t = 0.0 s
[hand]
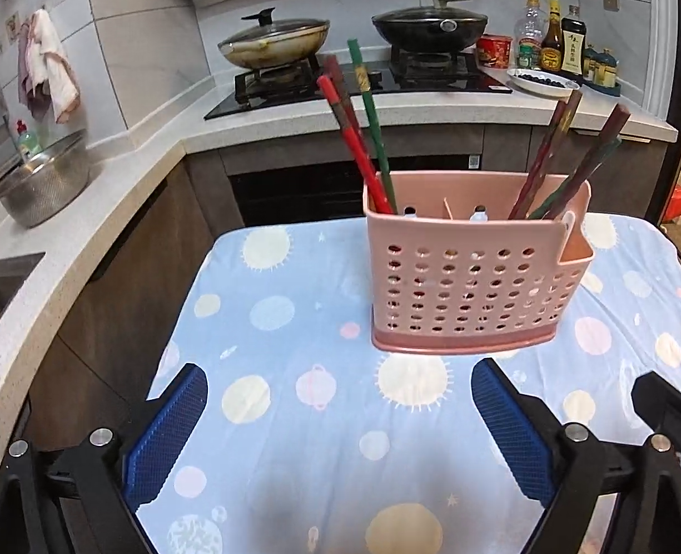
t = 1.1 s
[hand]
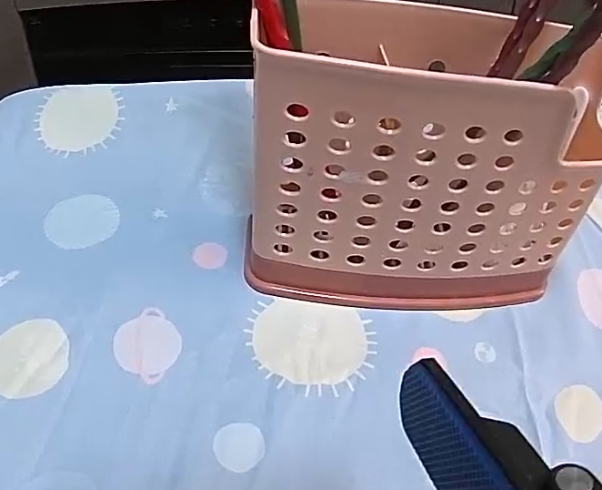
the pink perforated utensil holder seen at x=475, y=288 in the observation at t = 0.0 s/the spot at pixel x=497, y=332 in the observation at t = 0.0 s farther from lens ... the spot at pixel x=497, y=332 in the observation at t = 0.0 s
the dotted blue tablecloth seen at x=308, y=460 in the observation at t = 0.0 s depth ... 24.0 cm
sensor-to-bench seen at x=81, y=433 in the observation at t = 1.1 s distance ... 24.0 cm
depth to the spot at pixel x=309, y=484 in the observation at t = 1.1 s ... 23.9 cm
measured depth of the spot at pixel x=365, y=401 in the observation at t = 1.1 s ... 27.0 cm
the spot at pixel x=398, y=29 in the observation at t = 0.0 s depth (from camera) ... 67.9 cm
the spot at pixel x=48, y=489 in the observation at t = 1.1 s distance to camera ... 22.0 cm
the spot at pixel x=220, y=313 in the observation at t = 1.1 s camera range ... 29.5 cm
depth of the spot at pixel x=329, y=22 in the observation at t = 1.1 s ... 25.1 cm
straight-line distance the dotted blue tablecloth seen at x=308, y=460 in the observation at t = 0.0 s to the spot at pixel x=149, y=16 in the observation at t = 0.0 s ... 108.4 cm
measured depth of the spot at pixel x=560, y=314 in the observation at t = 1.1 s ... 31.6 cm
